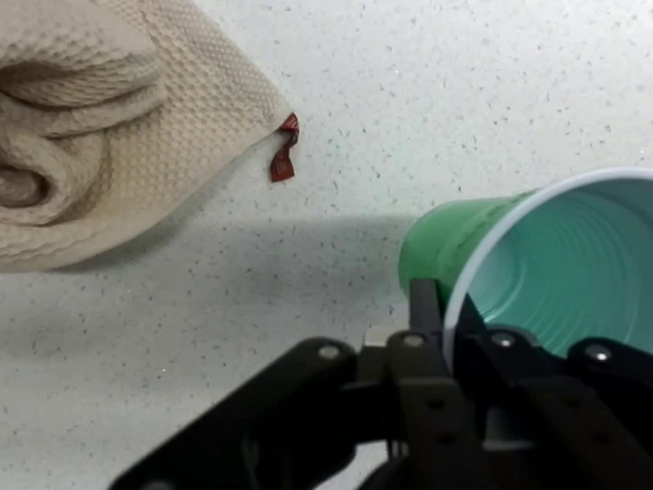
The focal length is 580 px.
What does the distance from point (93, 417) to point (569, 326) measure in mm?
271

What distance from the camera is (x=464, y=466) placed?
0.081m

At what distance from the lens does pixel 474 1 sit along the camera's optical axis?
29.5cm

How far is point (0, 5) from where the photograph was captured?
0.750 feet

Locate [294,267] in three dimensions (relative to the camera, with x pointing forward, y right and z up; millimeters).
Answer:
(327, -18, -13)

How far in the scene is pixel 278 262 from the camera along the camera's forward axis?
1.069ft

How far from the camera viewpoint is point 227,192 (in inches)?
12.40

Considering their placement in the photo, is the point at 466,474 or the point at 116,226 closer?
the point at 466,474

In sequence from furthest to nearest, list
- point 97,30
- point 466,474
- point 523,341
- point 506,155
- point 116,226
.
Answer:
1. point 506,155
2. point 116,226
3. point 97,30
4. point 523,341
5. point 466,474

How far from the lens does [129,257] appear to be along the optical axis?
32.2 cm

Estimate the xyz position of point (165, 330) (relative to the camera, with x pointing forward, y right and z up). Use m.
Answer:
(0.332, -0.093, -0.049)

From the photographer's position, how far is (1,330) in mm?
327

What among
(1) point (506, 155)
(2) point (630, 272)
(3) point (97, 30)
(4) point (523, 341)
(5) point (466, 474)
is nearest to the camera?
(5) point (466, 474)

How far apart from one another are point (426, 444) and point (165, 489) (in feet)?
0.131

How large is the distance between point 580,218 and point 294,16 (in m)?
0.171

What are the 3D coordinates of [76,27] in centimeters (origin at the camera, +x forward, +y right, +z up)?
(23.9, -10.2, 8.9)

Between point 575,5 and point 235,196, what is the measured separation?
0.658 feet

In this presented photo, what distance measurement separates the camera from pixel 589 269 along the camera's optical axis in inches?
8.92

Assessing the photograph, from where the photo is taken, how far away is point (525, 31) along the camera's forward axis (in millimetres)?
299

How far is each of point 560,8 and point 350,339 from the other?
8.21 inches

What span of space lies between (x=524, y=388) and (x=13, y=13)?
232 mm

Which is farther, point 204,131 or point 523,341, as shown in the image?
point 204,131

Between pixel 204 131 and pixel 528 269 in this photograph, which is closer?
pixel 528 269
